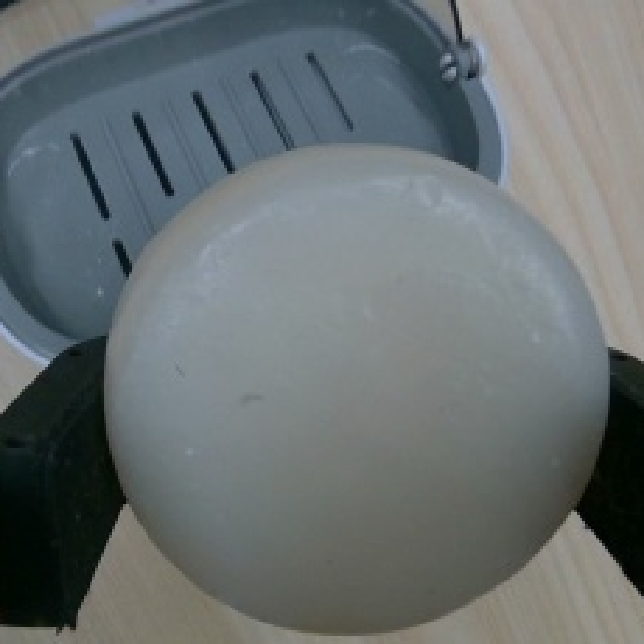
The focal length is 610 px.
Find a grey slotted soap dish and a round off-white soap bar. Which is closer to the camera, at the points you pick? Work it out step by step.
Grey slotted soap dish: pixel (130, 113), depth ≈ 15.0 cm
Round off-white soap bar: pixel (357, 371), depth ≈ 7.2 cm
Compare the depths: 7.2 < 15.0
Closer to the camera: round off-white soap bar
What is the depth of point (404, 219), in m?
0.069
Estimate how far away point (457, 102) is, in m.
0.155
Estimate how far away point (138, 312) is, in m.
0.073
